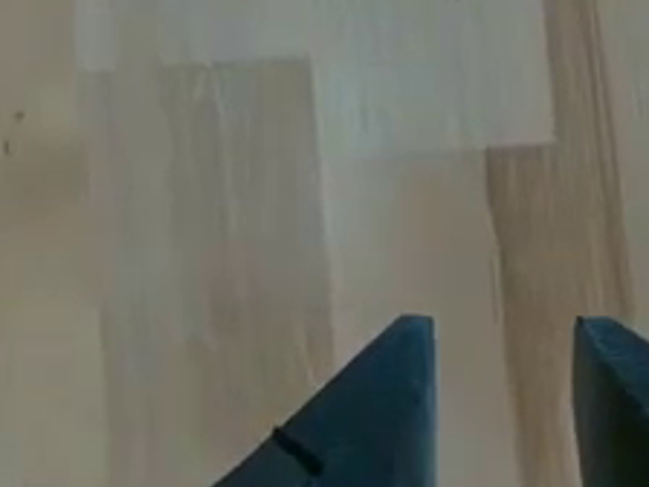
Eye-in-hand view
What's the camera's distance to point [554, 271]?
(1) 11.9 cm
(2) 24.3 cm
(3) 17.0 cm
(3) 17.0 cm
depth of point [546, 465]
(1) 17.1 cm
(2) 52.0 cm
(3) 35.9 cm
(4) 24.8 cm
(1) 17.1 cm
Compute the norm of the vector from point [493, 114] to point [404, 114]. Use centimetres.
1.7 cm
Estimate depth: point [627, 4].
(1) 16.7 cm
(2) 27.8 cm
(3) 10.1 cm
(1) 16.7 cm
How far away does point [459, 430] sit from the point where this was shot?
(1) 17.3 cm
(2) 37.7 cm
(1) 17.3 cm
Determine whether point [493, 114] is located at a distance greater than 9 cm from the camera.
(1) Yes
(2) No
(1) Yes
